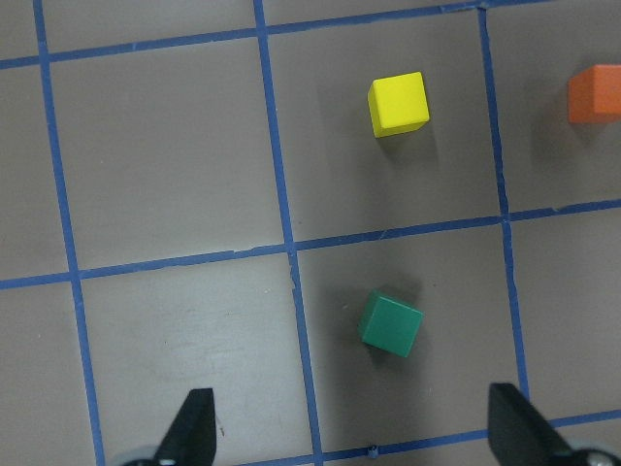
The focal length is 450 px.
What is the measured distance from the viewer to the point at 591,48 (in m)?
0.50

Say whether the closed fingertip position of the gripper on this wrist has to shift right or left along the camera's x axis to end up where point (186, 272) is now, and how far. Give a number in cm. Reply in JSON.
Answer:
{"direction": "left", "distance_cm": 15.1}

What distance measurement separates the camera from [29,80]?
1.597 ft

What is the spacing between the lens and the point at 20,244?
490 mm

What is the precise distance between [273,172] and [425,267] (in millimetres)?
199

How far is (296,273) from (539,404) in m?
0.31

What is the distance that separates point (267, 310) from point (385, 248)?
0.15 meters

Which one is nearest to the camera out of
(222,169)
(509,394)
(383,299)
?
(509,394)

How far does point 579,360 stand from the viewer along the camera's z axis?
1.662ft

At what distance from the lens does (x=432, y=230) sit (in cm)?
49.9

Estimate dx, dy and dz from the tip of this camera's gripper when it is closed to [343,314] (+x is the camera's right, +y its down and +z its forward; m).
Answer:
(0.022, 0.030, 0.339)

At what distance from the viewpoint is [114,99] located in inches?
19.26

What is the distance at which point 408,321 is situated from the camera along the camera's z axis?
17.71 inches

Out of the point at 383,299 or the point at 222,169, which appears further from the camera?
the point at 222,169

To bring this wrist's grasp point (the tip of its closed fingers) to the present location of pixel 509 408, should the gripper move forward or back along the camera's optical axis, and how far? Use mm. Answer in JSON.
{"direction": "back", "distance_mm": 32}

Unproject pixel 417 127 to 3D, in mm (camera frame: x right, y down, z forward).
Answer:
(110, -113, 475)

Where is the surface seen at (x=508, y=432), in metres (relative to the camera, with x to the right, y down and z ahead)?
(0.056, 0.057, 0.129)

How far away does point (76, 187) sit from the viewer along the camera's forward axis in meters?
0.49

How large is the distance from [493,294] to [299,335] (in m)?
0.22

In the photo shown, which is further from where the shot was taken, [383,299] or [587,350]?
[587,350]

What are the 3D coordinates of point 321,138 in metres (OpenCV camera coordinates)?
(0.009, -0.106, 0.495)

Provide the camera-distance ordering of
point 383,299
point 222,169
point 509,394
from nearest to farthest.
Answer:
point 509,394
point 383,299
point 222,169

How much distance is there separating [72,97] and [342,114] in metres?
0.29

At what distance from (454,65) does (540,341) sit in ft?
1.06

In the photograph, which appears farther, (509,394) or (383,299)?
(383,299)

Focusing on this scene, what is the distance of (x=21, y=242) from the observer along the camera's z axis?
490 mm

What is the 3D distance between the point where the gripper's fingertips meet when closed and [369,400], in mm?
368
